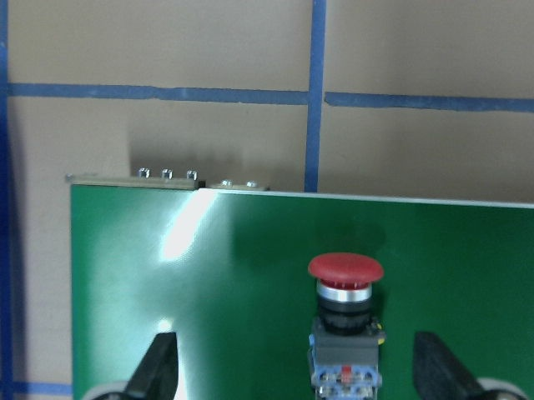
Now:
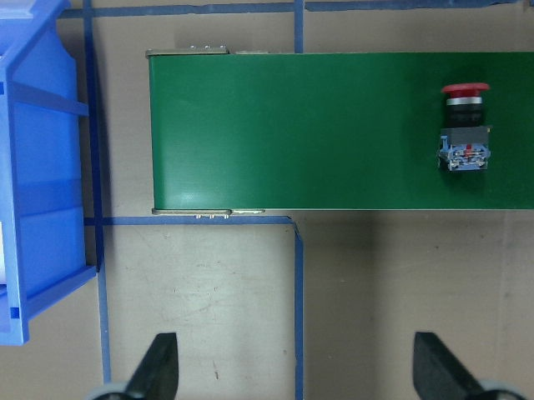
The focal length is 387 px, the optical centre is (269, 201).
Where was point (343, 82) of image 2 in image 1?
[383, 247]
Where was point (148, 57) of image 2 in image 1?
[69, 185]
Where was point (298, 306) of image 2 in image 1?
out of view
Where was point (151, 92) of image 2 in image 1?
[69, 241]
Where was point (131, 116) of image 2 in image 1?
[59, 241]
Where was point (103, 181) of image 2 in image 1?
[15, 331]
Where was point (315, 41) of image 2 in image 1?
[338, 151]
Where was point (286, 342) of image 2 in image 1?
out of view
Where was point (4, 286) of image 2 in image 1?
out of view
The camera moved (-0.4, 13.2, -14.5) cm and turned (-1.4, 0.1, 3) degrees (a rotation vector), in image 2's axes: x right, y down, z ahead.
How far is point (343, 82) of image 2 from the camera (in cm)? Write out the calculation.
Same point in image 1: (383, 247)
Lens distortion: small
Corrected for the turn = (383, 247) rotated by (1.4, -0.1, -3) degrees = (384, 231)
Parallax in y = 231 - 82 = 149 px
Pixels from centre = 231 - 201 = 30 px
Depth = (focal length * move down - pixels from centre * move ahead) / parallax = (387 * 13.2 - 30 * (-14.5)) / 149 = (5108.4 - (-435)) / 149 = 5543.4 / 149 = 37.2 cm
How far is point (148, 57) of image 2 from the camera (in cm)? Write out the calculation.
Same point in image 1: (69, 185)
Lens distortion: small
Corrected for the turn = (69, 185) rotated by (1.4, -0.1, -3) degrees = (67, 186)
Parallax in y = 186 - 57 = 129 px
Pixels from centre = 186 - 201 = -15 px
Depth = (focal length * move down - pixels from centre * move ahead) / parallax = (387 * 13.2 - (-15) * (-14.5)) / 129 = (5108.4 - 217.5) / 129 = 4890.9 / 129 = 37.9 cm
